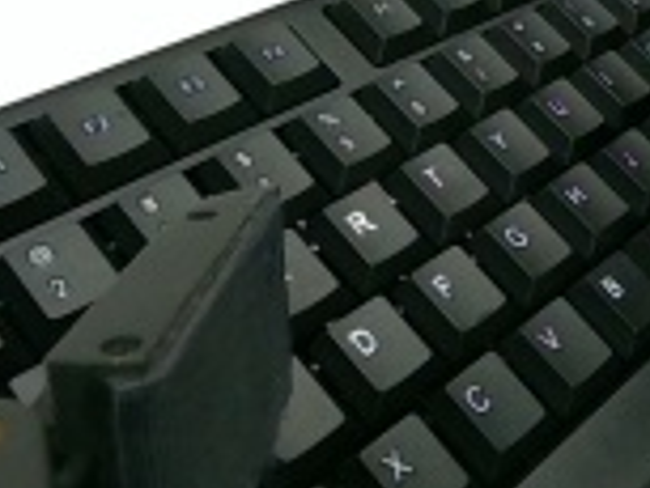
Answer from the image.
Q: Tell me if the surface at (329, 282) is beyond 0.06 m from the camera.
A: yes
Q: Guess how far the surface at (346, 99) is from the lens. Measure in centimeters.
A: 18.2
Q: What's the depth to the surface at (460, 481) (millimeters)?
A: 145
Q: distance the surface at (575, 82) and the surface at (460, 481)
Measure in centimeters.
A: 9.8
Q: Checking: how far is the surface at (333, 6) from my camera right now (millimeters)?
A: 198
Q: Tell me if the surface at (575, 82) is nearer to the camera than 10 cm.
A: no
